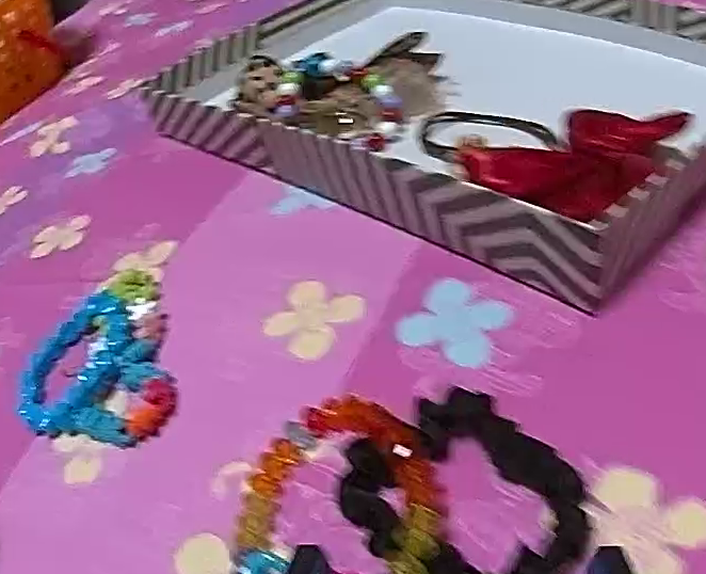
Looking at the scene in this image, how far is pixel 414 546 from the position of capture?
150 millimetres

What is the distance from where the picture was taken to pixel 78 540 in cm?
19.2

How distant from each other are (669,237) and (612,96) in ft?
0.408

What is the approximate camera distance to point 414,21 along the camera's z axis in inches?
18.35

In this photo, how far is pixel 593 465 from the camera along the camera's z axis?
0.168 metres

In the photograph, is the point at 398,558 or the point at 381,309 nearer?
the point at 398,558

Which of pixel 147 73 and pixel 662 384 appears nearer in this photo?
pixel 662 384

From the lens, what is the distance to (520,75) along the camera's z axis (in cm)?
36.1

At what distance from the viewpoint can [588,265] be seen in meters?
0.196

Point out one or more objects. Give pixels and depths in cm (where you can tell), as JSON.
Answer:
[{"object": "rainbow bead bracelet", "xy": [335, 483]}, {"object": "black scrunchie", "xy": [495, 505], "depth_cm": 16.6}, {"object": "striped jewelry box", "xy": [516, 238], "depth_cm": 21.5}, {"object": "red bow hair tie", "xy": [575, 158]}]

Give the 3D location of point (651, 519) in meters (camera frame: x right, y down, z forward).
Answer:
(0.077, 0.059, 0.151)

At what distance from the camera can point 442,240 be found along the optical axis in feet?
0.822

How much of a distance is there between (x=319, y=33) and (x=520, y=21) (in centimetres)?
14.8

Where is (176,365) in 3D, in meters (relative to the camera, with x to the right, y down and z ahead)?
(-0.067, 0.028, 0.243)

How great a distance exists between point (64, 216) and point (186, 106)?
0.330 ft

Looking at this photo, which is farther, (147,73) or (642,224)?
(147,73)

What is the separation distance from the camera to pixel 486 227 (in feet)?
0.734

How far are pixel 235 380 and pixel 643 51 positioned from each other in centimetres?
31.0
